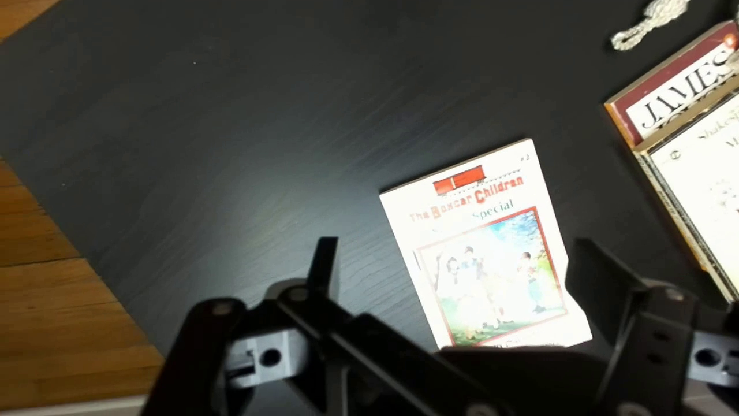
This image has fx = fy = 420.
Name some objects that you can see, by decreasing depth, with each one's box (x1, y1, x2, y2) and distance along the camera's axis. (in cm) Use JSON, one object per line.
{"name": "white paperback book", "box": [380, 139, 591, 348], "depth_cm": 37.9}
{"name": "maroon book", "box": [604, 21, 739, 149], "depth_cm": 34.0}
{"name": "cream paperback book", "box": [634, 79, 739, 300], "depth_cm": 33.4}

